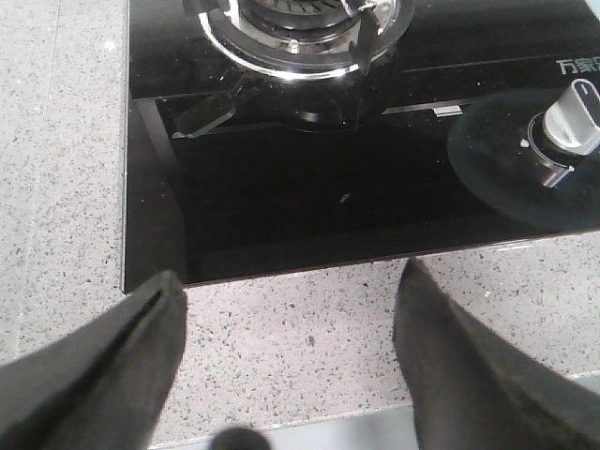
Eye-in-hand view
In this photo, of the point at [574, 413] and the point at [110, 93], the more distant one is the point at [110, 93].
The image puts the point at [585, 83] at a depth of 0.31 m.
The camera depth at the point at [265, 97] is 0.36 m.
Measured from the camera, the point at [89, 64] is 0.37 m away.
